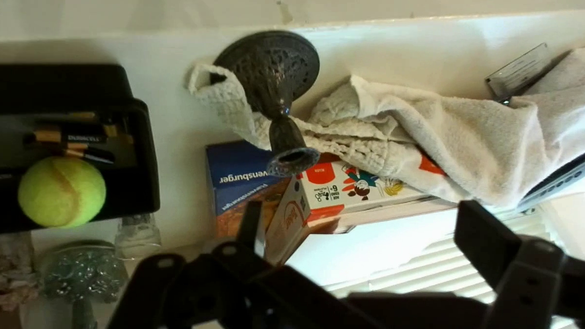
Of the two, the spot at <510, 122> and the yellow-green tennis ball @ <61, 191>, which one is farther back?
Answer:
the spot at <510, 122>
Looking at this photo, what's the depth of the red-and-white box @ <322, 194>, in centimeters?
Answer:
about 33.8 cm
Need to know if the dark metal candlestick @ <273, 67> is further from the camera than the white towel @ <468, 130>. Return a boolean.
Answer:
false
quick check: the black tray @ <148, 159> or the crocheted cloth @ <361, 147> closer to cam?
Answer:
the black tray
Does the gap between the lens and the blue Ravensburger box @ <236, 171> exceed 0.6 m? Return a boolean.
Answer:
false
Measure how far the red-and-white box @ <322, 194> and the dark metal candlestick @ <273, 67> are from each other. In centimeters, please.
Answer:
about 12.7 cm
